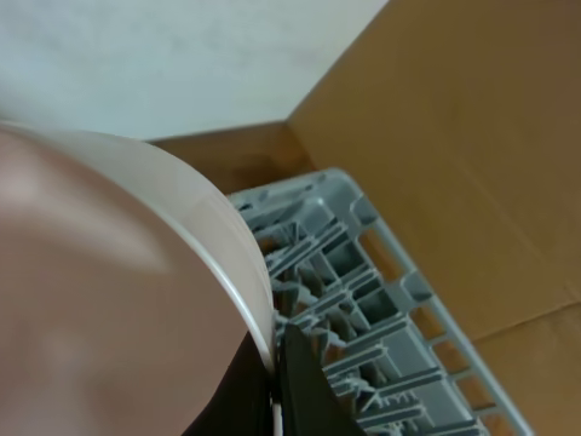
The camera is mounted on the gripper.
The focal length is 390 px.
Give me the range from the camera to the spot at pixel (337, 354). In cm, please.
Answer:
40 cm.
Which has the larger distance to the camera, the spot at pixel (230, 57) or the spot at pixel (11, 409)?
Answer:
The spot at pixel (230, 57).
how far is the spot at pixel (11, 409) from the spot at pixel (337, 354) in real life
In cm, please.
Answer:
31 cm.
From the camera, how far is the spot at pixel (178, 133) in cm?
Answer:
45 cm.
